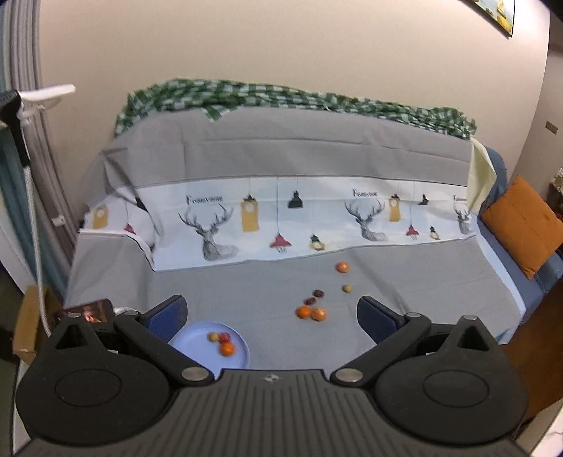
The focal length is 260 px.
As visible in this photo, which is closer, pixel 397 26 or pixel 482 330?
pixel 482 330

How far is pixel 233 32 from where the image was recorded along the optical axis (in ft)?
2.26

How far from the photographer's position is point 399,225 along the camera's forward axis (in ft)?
3.47

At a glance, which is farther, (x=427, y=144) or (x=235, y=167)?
(x=427, y=144)

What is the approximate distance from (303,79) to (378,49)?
1.150 ft

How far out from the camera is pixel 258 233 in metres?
0.94

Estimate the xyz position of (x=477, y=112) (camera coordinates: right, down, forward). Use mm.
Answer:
(1084, -655, 964)

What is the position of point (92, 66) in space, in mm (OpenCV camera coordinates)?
(-660, -612, 624)

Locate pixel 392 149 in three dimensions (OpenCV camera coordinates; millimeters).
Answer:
(473, -342, 930)

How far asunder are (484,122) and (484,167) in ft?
0.91

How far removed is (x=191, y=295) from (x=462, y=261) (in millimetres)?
1127

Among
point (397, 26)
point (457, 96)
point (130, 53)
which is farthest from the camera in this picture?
point (457, 96)

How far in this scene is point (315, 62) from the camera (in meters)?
0.81

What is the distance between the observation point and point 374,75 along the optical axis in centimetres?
86.5

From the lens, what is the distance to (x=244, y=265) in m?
0.86

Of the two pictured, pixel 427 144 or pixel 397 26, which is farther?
pixel 427 144

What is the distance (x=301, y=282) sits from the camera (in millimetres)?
832

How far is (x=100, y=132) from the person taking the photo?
2.639ft

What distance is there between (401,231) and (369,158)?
1.193ft

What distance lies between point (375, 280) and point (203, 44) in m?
1.01

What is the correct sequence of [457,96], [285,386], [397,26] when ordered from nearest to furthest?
[285,386]
[397,26]
[457,96]

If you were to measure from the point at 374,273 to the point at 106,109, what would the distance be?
1.17 m

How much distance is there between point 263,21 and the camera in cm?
68.1
